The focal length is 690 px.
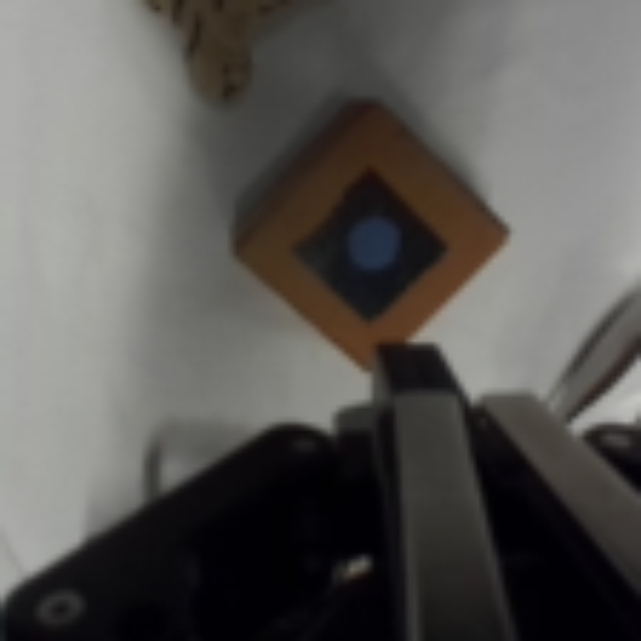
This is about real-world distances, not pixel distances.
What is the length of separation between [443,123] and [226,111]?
105 mm

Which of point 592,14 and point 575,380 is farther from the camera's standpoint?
point 575,380

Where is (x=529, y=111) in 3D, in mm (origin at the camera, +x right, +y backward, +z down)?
(101, -338, -102)

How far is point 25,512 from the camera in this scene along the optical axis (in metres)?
0.366

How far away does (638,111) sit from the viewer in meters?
0.346

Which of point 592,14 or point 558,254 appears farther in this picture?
point 558,254

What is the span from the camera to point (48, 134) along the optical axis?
0.310 metres

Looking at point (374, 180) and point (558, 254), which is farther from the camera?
point (558, 254)

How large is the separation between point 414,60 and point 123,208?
15.5cm

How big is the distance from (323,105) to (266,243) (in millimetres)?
76

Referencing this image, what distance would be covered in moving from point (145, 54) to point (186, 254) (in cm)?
9.5

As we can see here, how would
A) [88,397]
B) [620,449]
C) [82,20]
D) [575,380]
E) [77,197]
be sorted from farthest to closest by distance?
[575,380]
[88,397]
[77,197]
[82,20]
[620,449]

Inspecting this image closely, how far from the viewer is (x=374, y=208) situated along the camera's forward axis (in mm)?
301

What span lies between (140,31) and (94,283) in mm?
121

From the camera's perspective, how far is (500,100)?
0.335m

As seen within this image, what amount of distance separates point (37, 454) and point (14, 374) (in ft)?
0.150

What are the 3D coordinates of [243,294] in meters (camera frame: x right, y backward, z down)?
(-0.039, -0.346, -0.013)

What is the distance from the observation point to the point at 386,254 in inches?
12.13

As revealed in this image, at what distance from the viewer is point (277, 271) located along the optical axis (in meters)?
0.304

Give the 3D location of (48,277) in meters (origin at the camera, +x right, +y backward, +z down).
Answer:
(-0.133, -0.330, -0.021)

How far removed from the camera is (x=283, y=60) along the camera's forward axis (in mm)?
315

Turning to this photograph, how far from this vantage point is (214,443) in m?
0.369

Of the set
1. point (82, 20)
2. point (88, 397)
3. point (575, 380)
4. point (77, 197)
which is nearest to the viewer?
point (82, 20)
